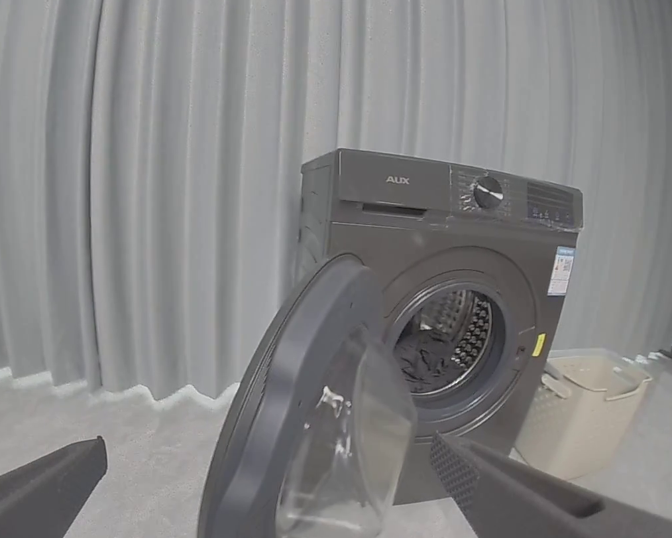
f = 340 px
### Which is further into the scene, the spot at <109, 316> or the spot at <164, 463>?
Looking at the spot at <109, 316> and the spot at <164, 463>, the one further back is the spot at <109, 316>.

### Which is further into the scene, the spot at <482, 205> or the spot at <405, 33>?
Looking at the spot at <482, 205> and the spot at <405, 33>, the one further back is the spot at <405, 33>.

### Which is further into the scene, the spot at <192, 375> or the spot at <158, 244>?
Looking at the spot at <192, 375> and the spot at <158, 244>, the one further back is the spot at <192, 375>.

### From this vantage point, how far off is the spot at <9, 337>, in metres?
Relative to the camera, the spot at <9, 337> sits at a depth of 0.873 metres.

